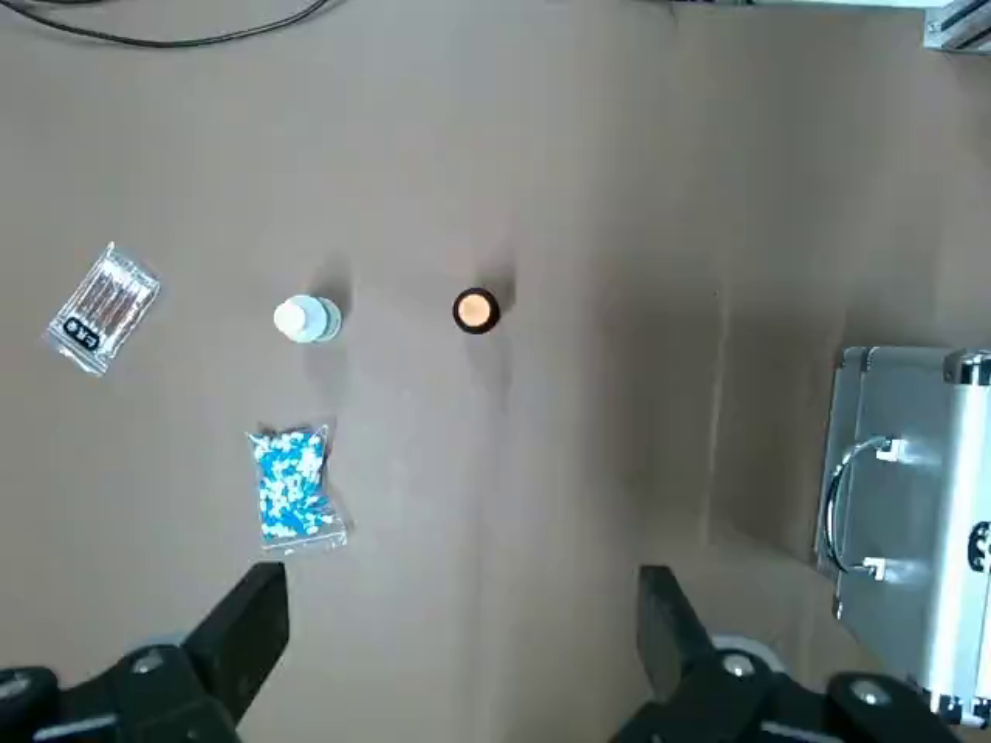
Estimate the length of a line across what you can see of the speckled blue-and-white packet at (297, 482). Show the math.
Actual size: about 13.1 cm
Edges: (291, 429), (305, 545)
Size in the image = sqrt((305 - 291)^2 + (545 - 429)^2) = 117 px
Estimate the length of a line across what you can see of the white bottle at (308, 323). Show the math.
Actual size: about 4.4 cm
Edges: (308, 296), (308, 342)
Size in the image = 342 - 296 = 46 px
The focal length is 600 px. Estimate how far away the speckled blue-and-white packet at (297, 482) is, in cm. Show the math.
Distance from the camera = focal length * actual size / size in the image = 600 * 13.1 / 117 = 67.2 cm
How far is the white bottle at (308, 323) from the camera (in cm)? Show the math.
Distance from the camera = focal length * actual size / size in the image = 600 * 4.4 / 46 = 57.4 cm
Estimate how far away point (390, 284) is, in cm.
64.4
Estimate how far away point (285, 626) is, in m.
0.141
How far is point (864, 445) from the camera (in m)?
0.466
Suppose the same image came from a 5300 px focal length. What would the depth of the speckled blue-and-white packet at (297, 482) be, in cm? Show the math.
Distance from the camera = focal length * actual size / size in the image = 5300 * 13.1 / 117 = 593.4 cm
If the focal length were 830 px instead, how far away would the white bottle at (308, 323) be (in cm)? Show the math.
Distance from the camera = focal length * actual size / size in the image = 830 * 4.4 / 46 = 79.4 cm
